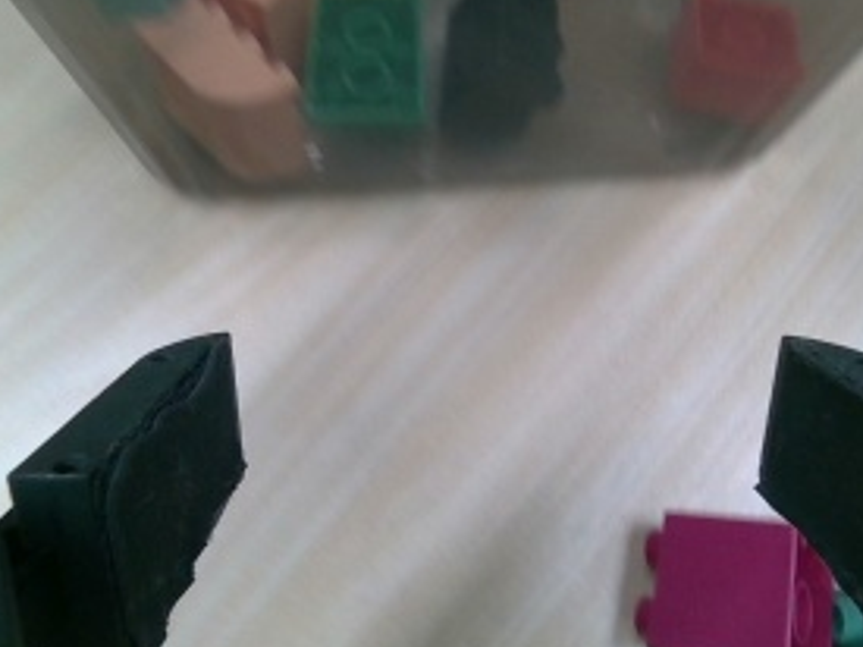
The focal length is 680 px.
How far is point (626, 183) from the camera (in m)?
0.211
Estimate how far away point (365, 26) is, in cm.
14.1
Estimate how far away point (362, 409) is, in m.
0.182
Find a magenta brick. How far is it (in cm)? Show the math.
Pixel: (726, 592)
Edge pixels: (655, 588), (832, 615)
Size in pixels = √((832 - 655)² + (615 - 588)²) = 179 px
Physical size ≈ 4.1 cm
Distance from the camera = focal length × physical size / size in pixels = 680 × 4.1 / 179 = 15.6 cm
